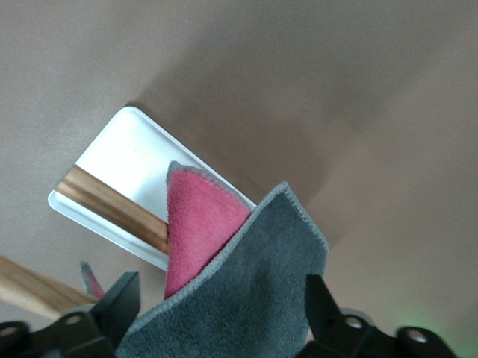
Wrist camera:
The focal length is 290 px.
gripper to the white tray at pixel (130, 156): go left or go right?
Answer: left
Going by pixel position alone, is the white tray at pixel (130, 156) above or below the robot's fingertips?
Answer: above
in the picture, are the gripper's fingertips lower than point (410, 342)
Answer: no
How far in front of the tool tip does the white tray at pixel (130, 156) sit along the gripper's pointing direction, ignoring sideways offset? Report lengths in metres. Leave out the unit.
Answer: 0.071
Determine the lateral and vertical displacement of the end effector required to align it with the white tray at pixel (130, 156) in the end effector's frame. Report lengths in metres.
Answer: left by 0.077, then up by 0.077
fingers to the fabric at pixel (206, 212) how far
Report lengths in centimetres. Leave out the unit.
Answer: 4.7
